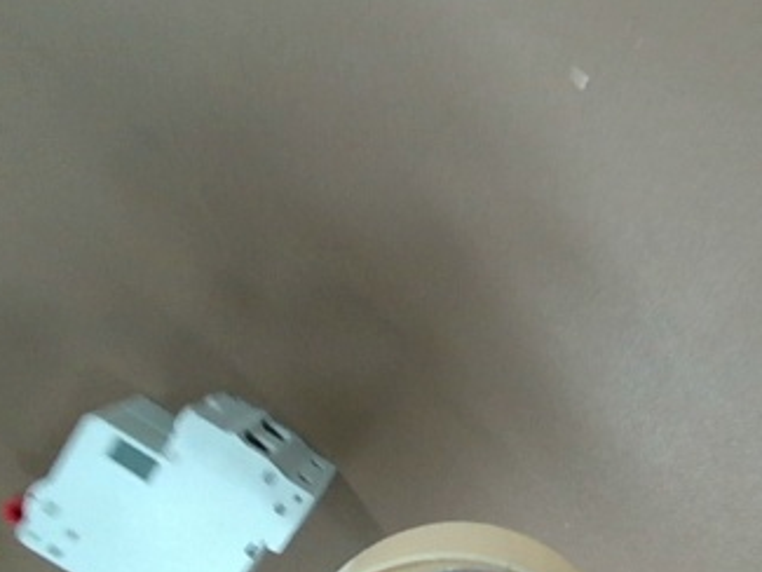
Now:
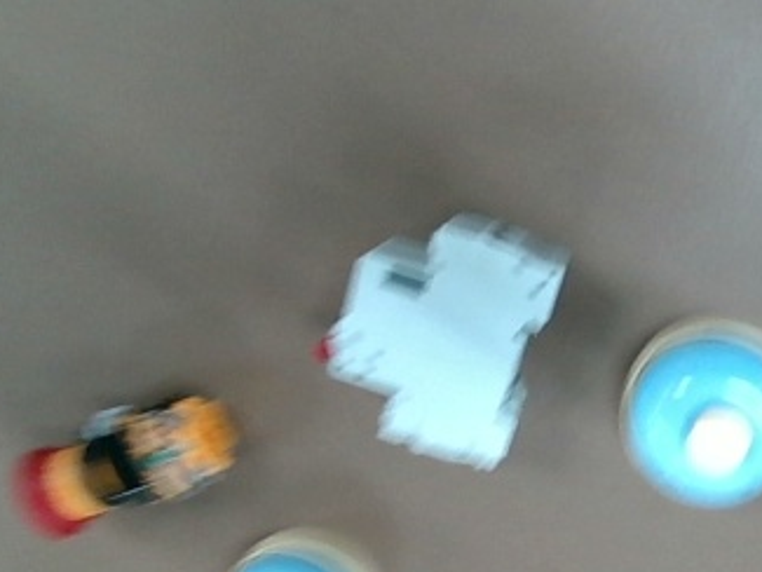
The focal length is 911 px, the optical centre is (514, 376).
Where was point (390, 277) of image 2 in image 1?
[116, 449]
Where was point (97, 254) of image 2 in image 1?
out of view
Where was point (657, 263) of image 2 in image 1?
[432, 501]
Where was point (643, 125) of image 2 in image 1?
[452, 352]
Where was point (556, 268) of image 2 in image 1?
[314, 487]
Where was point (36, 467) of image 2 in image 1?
out of view
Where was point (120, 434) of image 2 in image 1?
out of view
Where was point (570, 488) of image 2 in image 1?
out of view
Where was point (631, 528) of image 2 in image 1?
out of view
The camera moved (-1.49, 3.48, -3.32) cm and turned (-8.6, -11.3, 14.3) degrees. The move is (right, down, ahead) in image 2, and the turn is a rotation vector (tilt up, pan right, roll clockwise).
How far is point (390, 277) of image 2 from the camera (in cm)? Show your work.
In image 1: (116, 449)
Lens distortion: small
With the camera's turn undone = (116, 449) rotated by (8.6, 11.3, -14.3) degrees = (327, 381)
Parallax in y = 381 − 277 = 104 px
Pixels from centre = 381 − 376 = 5 px
Depth = (focal length × move down − pixels from centre × move ahead) ÷ parallax = (911 × 3.48 − 5 × (-3.32)) ÷ 104 = (3170.28 − (-16.6)) ÷ 104 = 3186.88 ÷ 104 = 30.6 cm
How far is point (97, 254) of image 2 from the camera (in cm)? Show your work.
In image 1: out of view, so can't triangulate
Depth by eye ≈ 35.1 cm
